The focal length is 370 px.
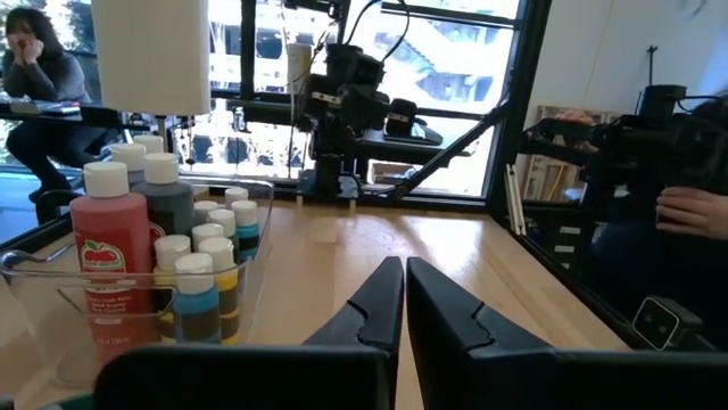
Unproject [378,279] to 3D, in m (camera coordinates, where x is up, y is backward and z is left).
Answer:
(-0.017, -0.088, -0.003)

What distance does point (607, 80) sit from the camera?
10.622ft

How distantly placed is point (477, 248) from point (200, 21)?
565mm

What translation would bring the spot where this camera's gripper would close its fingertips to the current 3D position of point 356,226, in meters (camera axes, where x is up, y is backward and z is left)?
(-0.012, -0.548, 0.029)

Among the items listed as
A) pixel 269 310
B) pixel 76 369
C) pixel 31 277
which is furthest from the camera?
pixel 269 310

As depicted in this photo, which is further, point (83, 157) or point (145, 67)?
point (83, 157)

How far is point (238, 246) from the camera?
0.400 metres

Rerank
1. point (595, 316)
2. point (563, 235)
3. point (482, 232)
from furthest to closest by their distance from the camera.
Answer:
point (563, 235), point (482, 232), point (595, 316)

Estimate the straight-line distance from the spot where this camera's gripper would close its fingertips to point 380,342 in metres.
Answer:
0.051

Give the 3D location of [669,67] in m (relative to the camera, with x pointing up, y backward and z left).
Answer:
(1.236, -3.198, -2.651)

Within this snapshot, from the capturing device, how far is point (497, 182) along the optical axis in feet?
2.524

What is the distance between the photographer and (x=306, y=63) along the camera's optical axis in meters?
1.406

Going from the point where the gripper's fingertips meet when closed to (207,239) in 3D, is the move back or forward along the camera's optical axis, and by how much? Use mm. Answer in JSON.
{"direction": "forward", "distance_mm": 206}

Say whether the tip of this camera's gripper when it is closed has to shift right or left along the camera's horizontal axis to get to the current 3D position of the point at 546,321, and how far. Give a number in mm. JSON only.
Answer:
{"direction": "right", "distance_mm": 201}

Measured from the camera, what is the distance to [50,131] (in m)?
2.177

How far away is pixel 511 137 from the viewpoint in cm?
73.1

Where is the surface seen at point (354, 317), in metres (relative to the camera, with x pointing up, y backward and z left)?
(-0.020, -0.068, 0.002)

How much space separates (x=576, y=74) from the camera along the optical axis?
321.7 centimetres

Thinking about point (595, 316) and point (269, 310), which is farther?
point (595, 316)

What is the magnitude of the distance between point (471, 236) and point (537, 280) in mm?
160

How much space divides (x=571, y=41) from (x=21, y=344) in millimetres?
3791

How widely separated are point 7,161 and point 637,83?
544.6cm

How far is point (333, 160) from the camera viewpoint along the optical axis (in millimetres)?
738

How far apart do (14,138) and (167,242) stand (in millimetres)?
2723

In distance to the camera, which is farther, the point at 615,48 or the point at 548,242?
the point at 615,48

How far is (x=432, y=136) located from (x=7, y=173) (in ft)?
12.020

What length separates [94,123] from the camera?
6.024 feet
